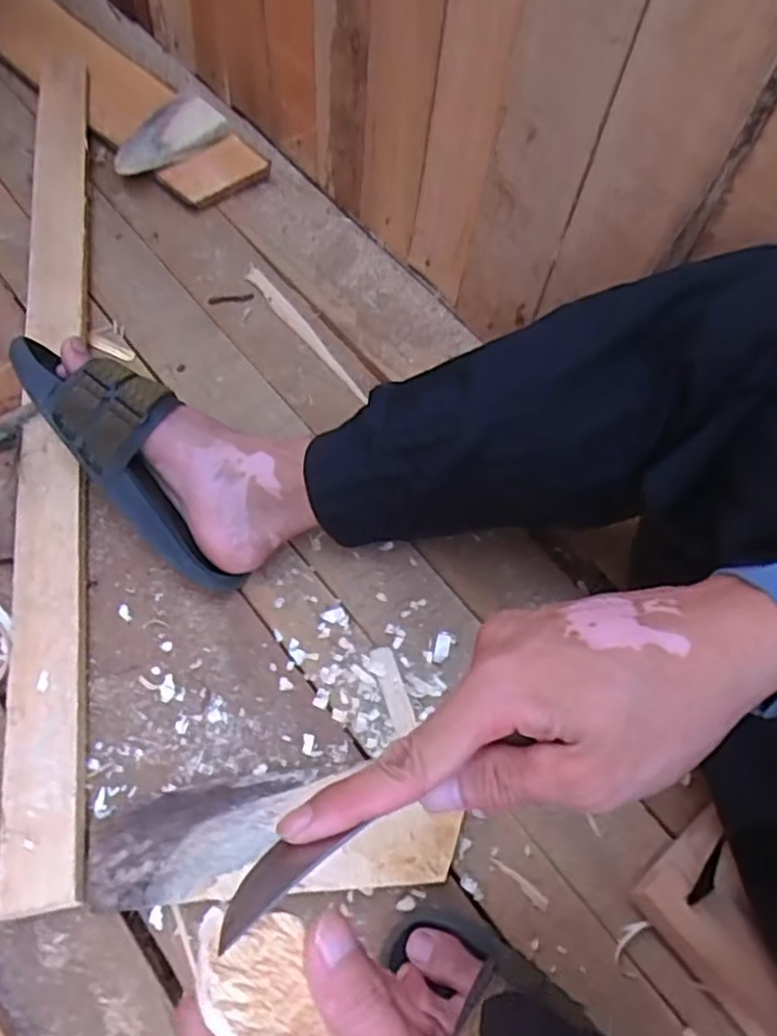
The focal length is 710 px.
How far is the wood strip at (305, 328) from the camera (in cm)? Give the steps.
Edge pixels: (248, 271), (367, 400)
Real span ≈ 18.9 cm
Span in the image = √((367 − 248)² + (400 − 271)²) = 176 px
Distance from the camera = focal length × real span ÷ span in the image = 710 × 18.9 ÷ 176 = 76.2 cm
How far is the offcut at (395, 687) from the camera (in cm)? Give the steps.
Edge pixels: (377, 648), (408, 733)
Real span ≈ 7.5 cm
Span in the image = √((408 − 377)² + (733 − 648)²) = 90 px
Distance from the camera = focal length × real span ÷ span in the image = 710 × 7.5 ÷ 90 = 59.2 cm
